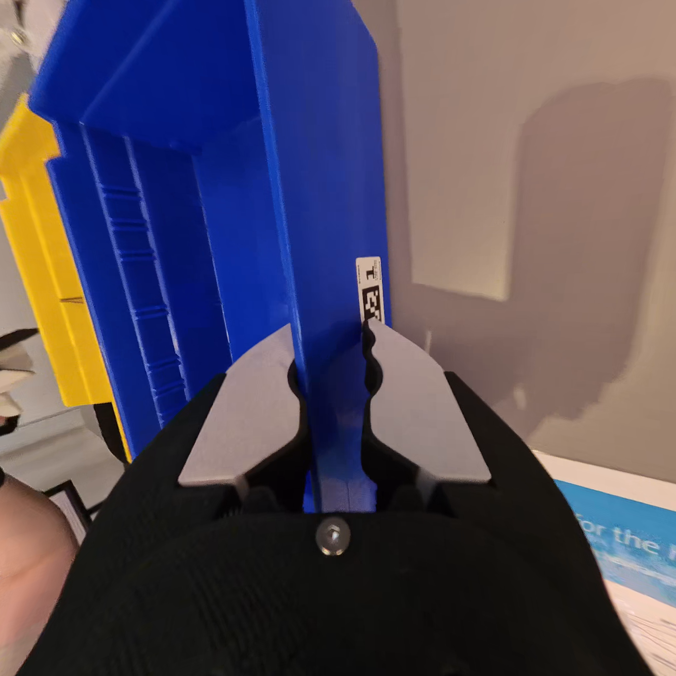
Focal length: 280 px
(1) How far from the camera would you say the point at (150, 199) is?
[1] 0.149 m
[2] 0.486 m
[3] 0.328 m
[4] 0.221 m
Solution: 4
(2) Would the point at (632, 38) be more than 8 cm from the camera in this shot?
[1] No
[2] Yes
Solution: 2
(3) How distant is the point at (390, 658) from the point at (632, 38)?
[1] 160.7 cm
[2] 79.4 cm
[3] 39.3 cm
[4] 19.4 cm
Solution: 4
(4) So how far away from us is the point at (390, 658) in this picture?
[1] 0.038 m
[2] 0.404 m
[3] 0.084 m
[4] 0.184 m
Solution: 1
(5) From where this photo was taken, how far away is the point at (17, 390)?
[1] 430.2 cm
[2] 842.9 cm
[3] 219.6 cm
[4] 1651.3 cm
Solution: 3
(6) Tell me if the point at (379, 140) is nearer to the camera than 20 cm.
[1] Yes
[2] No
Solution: 1
